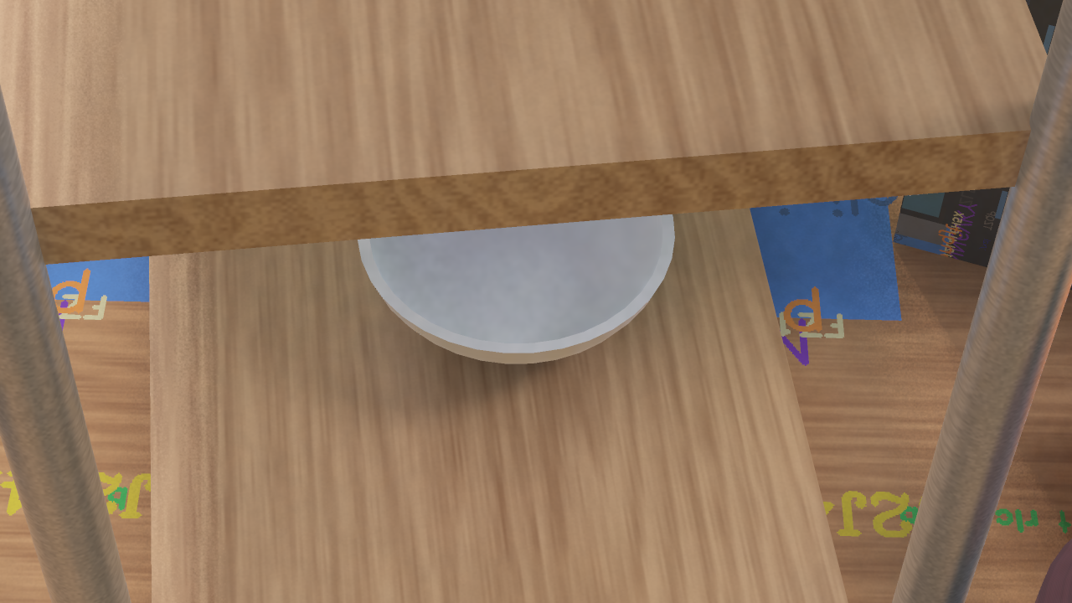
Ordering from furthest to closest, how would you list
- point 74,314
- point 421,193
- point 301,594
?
point 74,314 → point 301,594 → point 421,193

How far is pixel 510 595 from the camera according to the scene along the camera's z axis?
0.490m

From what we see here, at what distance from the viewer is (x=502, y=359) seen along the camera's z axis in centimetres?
51.0

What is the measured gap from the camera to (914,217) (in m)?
0.567

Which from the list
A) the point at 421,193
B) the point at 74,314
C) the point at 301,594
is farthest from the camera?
the point at 74,314

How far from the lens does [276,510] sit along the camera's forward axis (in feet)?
1.654

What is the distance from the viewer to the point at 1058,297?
33.7 centimetres

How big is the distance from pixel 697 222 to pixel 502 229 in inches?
2.08

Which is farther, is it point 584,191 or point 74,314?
point 74,314

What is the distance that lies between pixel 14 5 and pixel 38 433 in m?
0.067

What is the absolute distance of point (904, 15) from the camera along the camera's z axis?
0.329m

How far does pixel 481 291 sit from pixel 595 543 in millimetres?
79

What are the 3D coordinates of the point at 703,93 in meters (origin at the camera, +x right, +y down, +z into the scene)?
(0.025, -0.032, 0.318)

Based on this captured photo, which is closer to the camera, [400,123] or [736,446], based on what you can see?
[400,123]

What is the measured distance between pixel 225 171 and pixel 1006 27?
12.3 cm

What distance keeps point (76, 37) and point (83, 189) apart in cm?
3.2

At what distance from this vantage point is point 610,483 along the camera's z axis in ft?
1.675

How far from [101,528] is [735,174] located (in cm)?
12.7

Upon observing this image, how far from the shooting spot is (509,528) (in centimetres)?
50.2

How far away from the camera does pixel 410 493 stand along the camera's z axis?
1.666 feet

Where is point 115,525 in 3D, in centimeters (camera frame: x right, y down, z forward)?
(-10.3, 5.5, 51.5)

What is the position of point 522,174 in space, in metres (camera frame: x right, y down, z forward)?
(-0.002, -0.019, 0.308)
